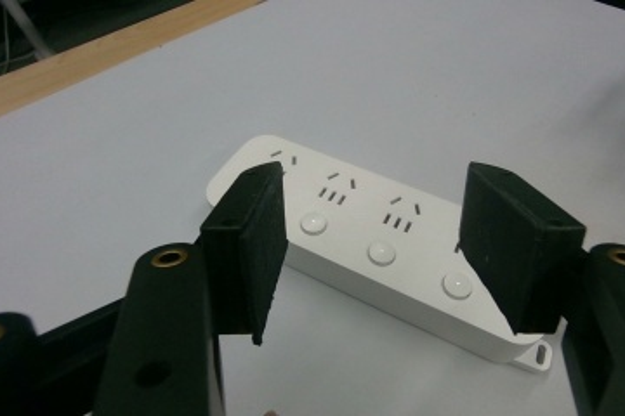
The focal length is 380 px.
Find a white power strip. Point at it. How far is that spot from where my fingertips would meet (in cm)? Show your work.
Where the fingertips would meet: pixel (380, 214), depth ≈ 11.2 cm
White power strip: pixel (370, 229), depth ≈ 21.4 cm
Forward = object depth - fingertip depth = 21.4 - 11.2 = 10.2 cm
Right of the fingertips ≈ 0.3 cm
Down from the fingertips ≈ 1.0 cm
Straight-line distance = √(forward² + right² + down²) = √(10.2² + 0.3² + 1.0²) = 10.3 cm
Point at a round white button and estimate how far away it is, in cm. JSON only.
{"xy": [455, 281], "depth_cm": 19.3}
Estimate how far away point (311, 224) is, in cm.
21.4
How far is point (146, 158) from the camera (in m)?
0.29
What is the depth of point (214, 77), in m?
0.35
